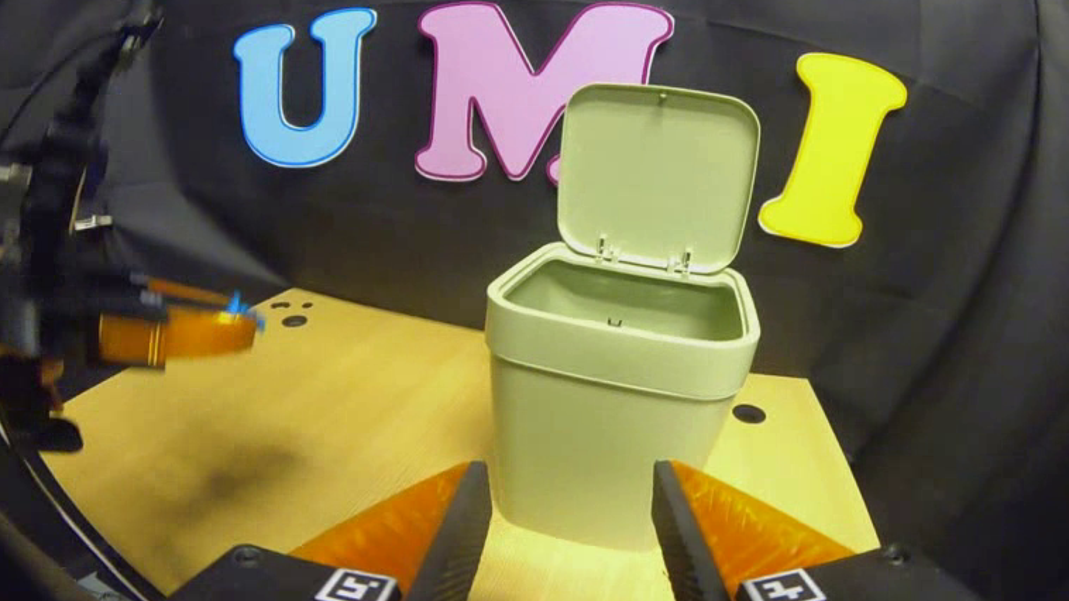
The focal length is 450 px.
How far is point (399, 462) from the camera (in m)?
0.471
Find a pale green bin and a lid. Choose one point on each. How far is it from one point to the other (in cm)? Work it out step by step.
Pale green bin: pixel (619, 311), depth ~ 49.5 cm
Lid: pixel (657, 141), depth ~ 40.9 cm
Offset across the image ~ 19.2 cm
Depth offset = 49.5 - 40.9 = 8.6 cm
Straight-line distance = sqrt(offset across the image**2 + depth offset**2) = sqrt(19.2**2 + 8.6**2) = 21.0 cm
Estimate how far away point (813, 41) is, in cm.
43.8
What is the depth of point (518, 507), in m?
0.372
